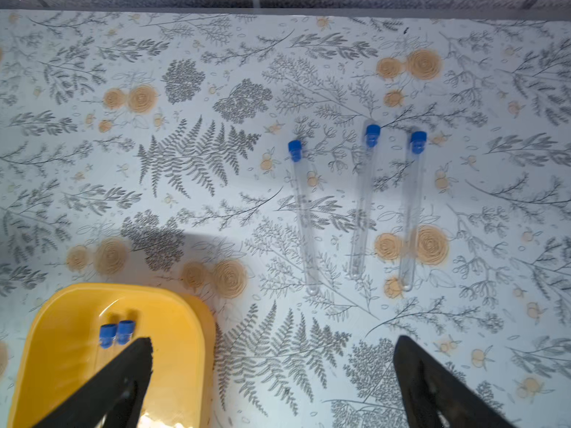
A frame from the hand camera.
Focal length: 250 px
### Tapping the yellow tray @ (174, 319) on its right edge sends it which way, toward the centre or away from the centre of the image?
away from the centre

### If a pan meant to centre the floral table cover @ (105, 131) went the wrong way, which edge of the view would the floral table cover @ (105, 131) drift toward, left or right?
left

